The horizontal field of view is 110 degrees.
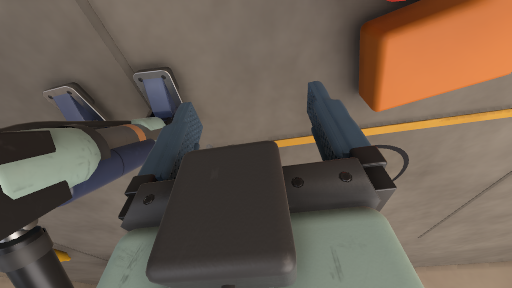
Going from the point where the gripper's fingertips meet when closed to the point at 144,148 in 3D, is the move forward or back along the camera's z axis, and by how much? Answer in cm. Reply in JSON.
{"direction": "forward", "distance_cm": 10.6}

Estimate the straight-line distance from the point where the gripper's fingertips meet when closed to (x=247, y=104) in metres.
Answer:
0.275

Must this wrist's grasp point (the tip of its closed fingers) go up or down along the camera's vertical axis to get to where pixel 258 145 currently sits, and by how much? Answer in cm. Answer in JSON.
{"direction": "down", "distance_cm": 3.3}

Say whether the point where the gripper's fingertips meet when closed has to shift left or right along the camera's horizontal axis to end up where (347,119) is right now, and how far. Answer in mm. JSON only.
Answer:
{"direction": "right", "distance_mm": 57}

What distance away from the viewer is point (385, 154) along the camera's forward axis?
56.4 centimetres

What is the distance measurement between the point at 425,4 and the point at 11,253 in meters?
0.544

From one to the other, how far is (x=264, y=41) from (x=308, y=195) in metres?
0.335

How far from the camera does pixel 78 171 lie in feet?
0.527

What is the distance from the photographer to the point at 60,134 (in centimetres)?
15.9

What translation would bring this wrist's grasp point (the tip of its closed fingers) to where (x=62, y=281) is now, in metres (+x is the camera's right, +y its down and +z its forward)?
(-0.171, 0.157, 0.009)

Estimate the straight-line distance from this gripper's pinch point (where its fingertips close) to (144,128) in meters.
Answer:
0.217

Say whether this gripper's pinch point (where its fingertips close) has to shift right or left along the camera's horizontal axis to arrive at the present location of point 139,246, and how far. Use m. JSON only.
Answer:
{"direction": "left", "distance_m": 0.035}

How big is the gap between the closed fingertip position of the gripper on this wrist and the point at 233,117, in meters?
0.299

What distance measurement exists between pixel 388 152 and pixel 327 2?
471mm

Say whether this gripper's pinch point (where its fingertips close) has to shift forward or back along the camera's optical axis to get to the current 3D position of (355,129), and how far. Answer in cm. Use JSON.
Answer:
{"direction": "back", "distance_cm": 5.8}

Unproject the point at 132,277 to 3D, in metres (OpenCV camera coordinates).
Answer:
(-0.037, 0.040, 0.055)

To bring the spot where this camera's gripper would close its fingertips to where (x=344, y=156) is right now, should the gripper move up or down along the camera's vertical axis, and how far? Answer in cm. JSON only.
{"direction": "down", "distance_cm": 3.8}

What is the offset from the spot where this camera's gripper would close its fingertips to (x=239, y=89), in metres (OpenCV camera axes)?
(-0.032, -0.087, 0.240)

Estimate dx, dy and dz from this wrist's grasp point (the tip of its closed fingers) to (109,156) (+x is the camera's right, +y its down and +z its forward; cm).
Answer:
(-16.1, 4.6, 4.8)

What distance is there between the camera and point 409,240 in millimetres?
1186
